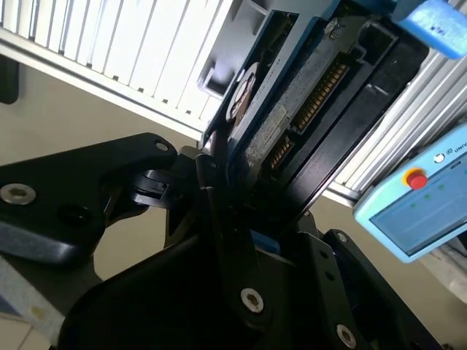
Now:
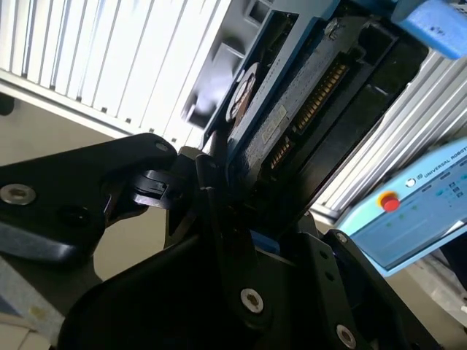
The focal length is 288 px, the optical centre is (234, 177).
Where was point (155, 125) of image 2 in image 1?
[169, 95]
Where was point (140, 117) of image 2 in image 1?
[153, 86]
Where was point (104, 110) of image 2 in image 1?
[116, 78]
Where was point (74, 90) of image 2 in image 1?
[83, 57]
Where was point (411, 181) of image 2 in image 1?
[440, 157]
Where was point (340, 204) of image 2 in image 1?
[361, 184]
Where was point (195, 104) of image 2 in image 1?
[213, 69]
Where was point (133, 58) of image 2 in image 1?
[147, 19]
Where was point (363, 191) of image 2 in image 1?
[386, 170]
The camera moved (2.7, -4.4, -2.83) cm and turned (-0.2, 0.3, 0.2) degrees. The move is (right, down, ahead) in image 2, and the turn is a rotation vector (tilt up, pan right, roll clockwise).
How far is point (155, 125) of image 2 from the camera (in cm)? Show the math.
In image 1: (169, 95)
Lens distortion: small
Corrected for the turn = (169, 95) rotated by (0.2, -0.3, -0.2) degrees = (167, 94)
Shift in y = 94 - 125 = -31 px
Pixels from centre = 94 - 177 = -83 px
Depth = (focal length * move down - pixels from centre * move ahead) / shift = (288 * (-4.4) - (-83) * (-2.83)) / (-31) = (-1267.2 - 234.89) / (-31) = -1502.09 / (-31) = 48.5 cm
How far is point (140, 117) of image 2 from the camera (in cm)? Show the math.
In image 1: (153, 86)
Lens distortion: small
Corrected for the turn = (153, 86) rotated by (0.2, -0.3, -0.2) degrees = (151, 85)
Shift in y = 85 - 117 = -32 px
Pixels from centre = 85 - 177 = -92 px
Depth = (focal length * move down - pixels from centre * move ahead) / shift = (288 * (-4.4) - (-92) * (-2.83)) / (-32) = (-1267.2 - 260.36) / (-32) = -1527.56 / (-32) = 47.7 cm
